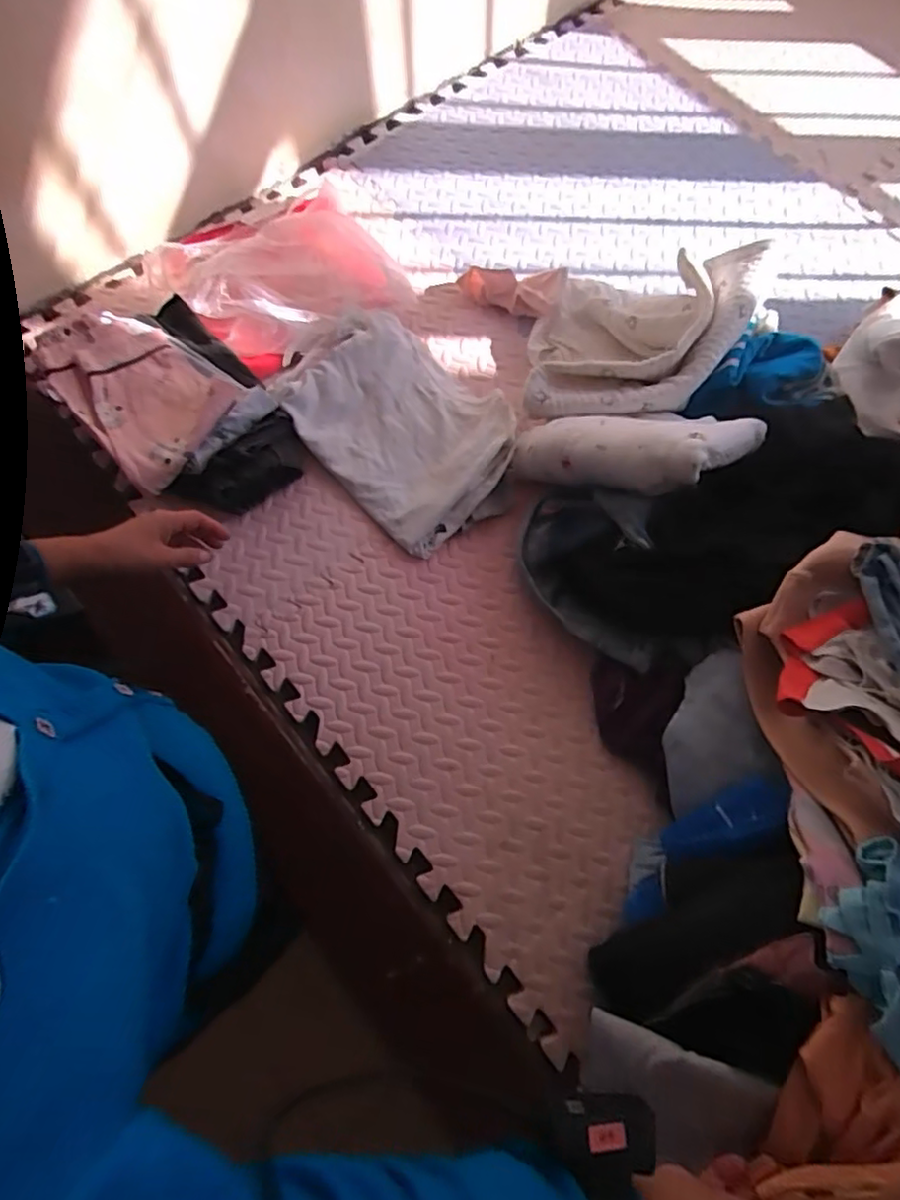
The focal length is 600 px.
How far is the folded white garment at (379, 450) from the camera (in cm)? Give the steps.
Edges: (315, 338), (482, 505)
Actual size ≈ 30.9 cm
Apparent size = sqrt((482 - 315)^2 + (505 - 338)^2) = 236 px
Depth = focal length * actual size / apparent size = 600 * 30.9 / 236 = 78.6 cm
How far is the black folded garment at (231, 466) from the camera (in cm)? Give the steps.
Edges: (169, 496), (288, 415)
Actual size ≈ 17.9 cm
Apparent size = sqrt((288 - 169)^2 + (496 - 415)^2) = 144 px
Depth = focal length * actual size / apparent size = 600 * 17.9 / 144 = 74.6 cm
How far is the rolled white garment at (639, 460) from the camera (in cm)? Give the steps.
Edges: (516, 446), (760, 446)
Actual size ≈ 28.1 cm
Apparent size = 760 - 516 = 244 px
Depth = focal length * actual size / apparent size = 600 * 28.1 / 244 = 69.1 cm
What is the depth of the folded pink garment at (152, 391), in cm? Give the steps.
Edges: (48, 328), (195, 452)
Actual size ≈ 23.8 cm
Apparent size = sqrt((195 - 48)^2 + (452 - 328)^2) = 192 px
Depth = focal length * actual size / apparent size = 600 * 23.8 / 192 = 74.4 cm
